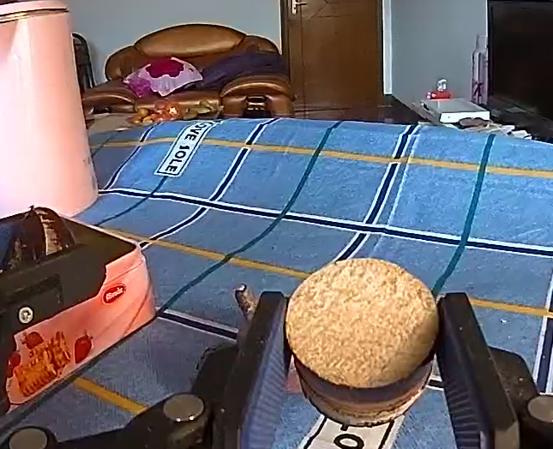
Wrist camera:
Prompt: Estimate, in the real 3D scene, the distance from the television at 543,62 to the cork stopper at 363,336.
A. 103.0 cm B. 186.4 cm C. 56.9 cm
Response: B. 186.4 cm

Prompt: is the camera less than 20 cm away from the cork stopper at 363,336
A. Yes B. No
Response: A. Yes

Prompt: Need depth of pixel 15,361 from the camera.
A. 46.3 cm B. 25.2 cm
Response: B. 25.2 cm

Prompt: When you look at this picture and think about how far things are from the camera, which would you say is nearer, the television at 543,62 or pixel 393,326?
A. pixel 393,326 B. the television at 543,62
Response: A. pixel 393,326

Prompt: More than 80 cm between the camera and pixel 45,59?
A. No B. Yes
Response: A. No

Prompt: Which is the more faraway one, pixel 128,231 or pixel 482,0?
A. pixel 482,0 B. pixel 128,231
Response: A. pixel 482,0

